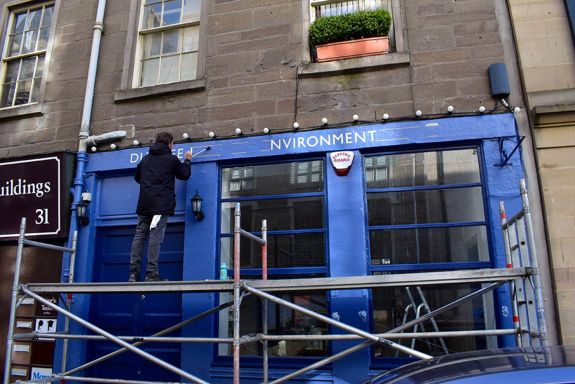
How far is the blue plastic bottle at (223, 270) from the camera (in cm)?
609.0
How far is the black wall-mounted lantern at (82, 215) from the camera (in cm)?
700.4
